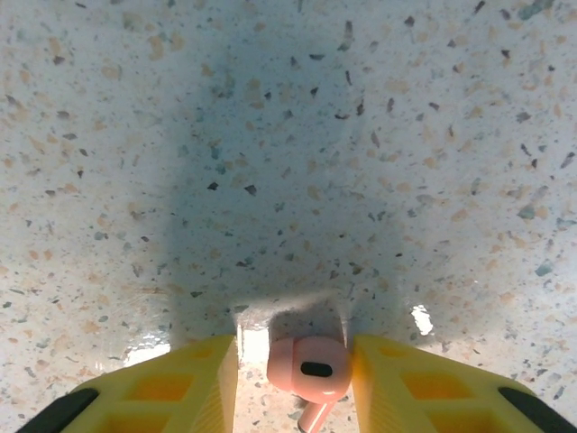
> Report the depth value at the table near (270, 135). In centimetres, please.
I'd estimate 7.6 cm.
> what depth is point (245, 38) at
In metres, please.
0.070 m, roughly.
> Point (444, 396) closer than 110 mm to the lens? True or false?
true
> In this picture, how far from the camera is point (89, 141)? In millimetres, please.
It's about 75 mm away.
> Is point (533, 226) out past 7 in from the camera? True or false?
false
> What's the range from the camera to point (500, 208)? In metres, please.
The camera is 0.084 m from point (500, 208).
